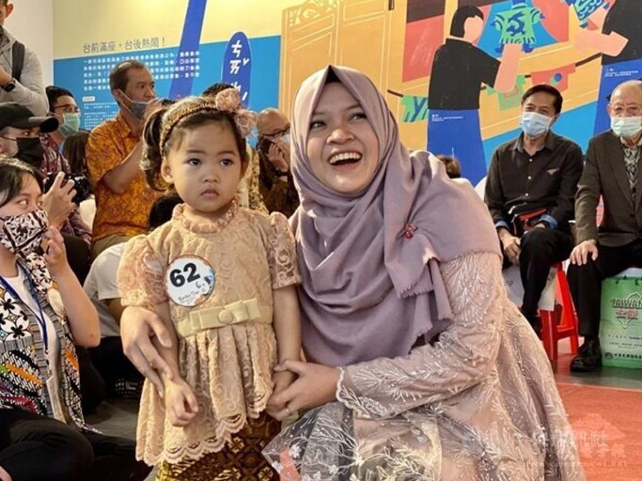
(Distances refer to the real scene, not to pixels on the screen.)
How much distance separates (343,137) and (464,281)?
1.18 feet

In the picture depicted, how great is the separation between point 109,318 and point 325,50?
3.48 m

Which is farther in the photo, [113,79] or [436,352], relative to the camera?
[113,79]

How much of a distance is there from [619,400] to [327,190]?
2493 mm

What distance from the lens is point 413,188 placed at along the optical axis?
1.53 metres

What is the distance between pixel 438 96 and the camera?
19.2 ft

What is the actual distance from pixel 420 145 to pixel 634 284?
217 cm

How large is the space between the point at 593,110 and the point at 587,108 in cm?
5

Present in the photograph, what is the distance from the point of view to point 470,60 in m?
5.75

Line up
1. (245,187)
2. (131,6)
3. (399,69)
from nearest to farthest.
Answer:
1. (245,187)
2. (399,69)
3. (131,6)

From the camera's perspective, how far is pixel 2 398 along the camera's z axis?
1.92 meters

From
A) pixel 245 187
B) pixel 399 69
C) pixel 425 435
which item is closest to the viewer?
pixel 425 435

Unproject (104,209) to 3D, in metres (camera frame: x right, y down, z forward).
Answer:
(-1.04, -0.15, 3.78)

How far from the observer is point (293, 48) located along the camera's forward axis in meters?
6.46

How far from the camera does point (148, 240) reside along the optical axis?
1.57 m

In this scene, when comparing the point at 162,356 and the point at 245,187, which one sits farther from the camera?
the point at 245,187

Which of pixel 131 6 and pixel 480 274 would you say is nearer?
pixel 480 274

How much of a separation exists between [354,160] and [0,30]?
8.84ft

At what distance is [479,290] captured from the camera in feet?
4.88

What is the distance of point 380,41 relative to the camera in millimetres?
6078

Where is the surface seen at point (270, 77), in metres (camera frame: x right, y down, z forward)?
(-0.43, -1.37, 6.62)

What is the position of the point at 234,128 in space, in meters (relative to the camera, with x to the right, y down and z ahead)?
(-0.18, -0.23, 1.63)

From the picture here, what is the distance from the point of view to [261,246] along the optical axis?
5.20 feet
